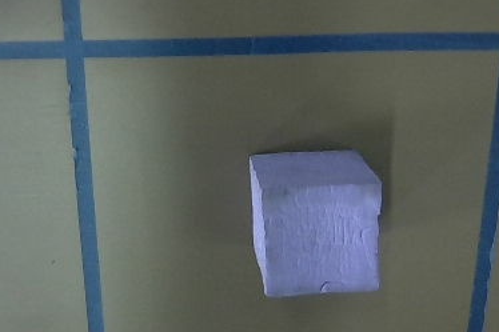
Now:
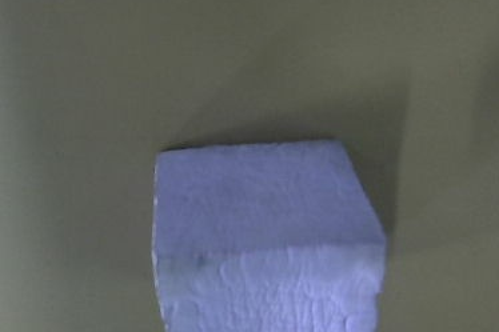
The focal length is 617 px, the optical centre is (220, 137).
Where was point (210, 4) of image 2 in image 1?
[283, 71]
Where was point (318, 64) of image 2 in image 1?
[342, 105]
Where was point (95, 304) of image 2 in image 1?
[203, 260]
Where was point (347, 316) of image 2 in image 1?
[362, 229]
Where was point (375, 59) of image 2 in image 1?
[374, 102]
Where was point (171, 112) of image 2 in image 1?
[258, 132]
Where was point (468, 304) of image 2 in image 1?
[441, 265]
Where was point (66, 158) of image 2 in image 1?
[196, 159]
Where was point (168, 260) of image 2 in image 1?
[268, 193]
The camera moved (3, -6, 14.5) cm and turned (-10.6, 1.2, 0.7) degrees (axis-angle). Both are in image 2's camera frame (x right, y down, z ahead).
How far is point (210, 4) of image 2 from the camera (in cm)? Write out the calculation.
Same point in image 1: (283, 71)
Lens distortion: small
With the camera's turn undone = (283, 71) rotated by (10.6, -1.2, -0.7) degrees = (271, -49)
Shift in x = 271 − 210 = 61 px
Pixels from centre = 271 − 220 = 51 px
Depth = (focal length × move right − pixels from centre × move ahead) / shift = (617 × 3 − 51 × 14.5) / 61 = (1851 − 739.5) / 61 = 1111.5 / 61 = 18.2 cm
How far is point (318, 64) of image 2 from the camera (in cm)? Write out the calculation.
Same point in image 1: (342, 105)
Lens distortion: small
With the camera's turn undone = (342, 105) rotated by (10.6, -1.2, -0.7) degrees = (331, -13)
Shift in y = -13 − 64 = -77 px
Pixels from centre = -13 − 137 = -150 px
Depth = (focal length × move down − pixels from centre × move ahead) / shift = (617 × (-6) − (-150) × 14.5) / (-77) = (-3702 − (-2175)) / (-77) = -1527 / (-77) = 19.8 cm
